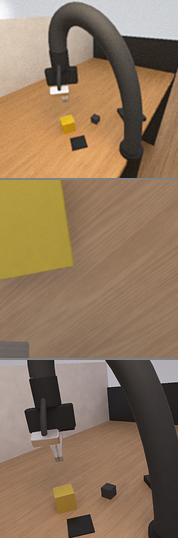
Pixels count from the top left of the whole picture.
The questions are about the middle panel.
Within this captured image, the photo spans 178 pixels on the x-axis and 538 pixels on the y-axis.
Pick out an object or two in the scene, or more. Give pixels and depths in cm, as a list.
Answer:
- block (15, 220): 15.8 cm

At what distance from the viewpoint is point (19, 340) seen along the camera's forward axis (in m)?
0.250

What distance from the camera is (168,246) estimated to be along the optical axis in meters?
0.240

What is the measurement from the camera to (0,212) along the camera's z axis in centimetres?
15.5

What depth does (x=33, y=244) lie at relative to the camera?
0.165 m
